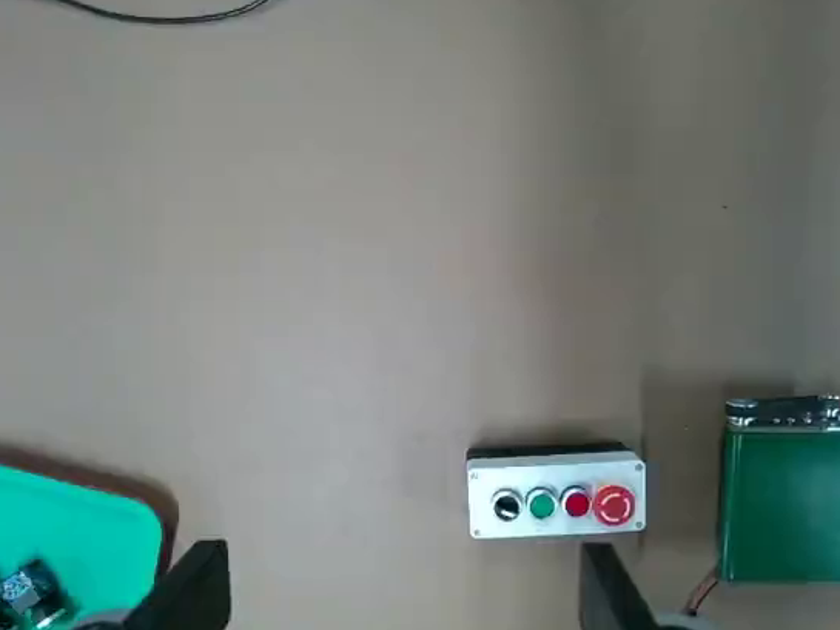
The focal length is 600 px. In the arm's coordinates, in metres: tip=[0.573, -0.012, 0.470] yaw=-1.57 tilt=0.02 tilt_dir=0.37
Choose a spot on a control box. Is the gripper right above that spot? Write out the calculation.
Control box: pixel (586, 489)
Going straight down, the gripper lands at: (443, 357)
Gap right in the picture ≈ 0.137 m
Gap up in the picture ≈ -0.119 m
Picture right, in the arm's axes = (cos(yaw), sin(yaw)) = (cos(-1.57), sin(-1.57)) = (0.001, -1.000)
Picture up, in the arm's axes = (-sin(yaw), cos(yaw)) = (1.000, 0.001)
Move = gap right × picture right + gap up × picture up = 0.137 × (0.001, -1.000) + (-0.119) × (1.000, 0.001) = (-0.119, -0.137) m
New position = tip + move = (0.573, -0.012) + (-0.119, -0.137) = (0.454, -0.149) m
Distance to move = √((-0.119)² + (-0.137)²) = 0.181 m
Lined up (within 0.02 m)? 0.181 ≥ 0.02, so no
